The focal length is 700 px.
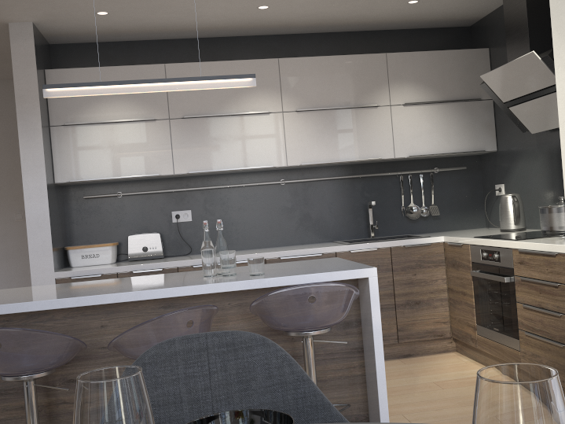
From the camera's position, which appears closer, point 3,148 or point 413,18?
point 413,18

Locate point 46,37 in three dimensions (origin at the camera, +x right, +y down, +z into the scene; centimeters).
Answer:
(-168, -124, 502)

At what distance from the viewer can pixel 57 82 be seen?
16.1ft

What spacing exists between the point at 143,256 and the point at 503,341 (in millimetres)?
2576

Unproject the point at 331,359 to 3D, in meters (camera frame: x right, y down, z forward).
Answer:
(0.23, 0.69, 3.25)

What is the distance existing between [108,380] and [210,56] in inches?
193

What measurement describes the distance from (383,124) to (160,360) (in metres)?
4.04

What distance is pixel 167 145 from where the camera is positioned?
197 inches

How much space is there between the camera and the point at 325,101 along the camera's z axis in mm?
5172

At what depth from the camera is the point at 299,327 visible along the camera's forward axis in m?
2.83

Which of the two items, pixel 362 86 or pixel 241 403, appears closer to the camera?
pixel 241 403

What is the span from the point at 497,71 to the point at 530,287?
4.73ft

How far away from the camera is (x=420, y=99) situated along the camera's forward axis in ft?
17.3

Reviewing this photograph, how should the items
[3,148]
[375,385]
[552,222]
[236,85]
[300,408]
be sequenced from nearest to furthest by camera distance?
[300,408], [375,385], [236,85], [552,222], [3,148]

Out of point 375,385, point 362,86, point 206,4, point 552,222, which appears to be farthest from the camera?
point 362,86

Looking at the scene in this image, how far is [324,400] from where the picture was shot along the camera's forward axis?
1425 mm

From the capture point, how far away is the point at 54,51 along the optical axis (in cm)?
521

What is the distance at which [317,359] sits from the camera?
324 cm

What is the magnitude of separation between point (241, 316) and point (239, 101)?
7.51 ft

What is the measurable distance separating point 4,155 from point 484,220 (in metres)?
4.24

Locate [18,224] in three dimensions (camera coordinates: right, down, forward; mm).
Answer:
(-2374, 114, 6318)

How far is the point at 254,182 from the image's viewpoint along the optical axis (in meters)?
5.37

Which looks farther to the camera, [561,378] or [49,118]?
[49,118]
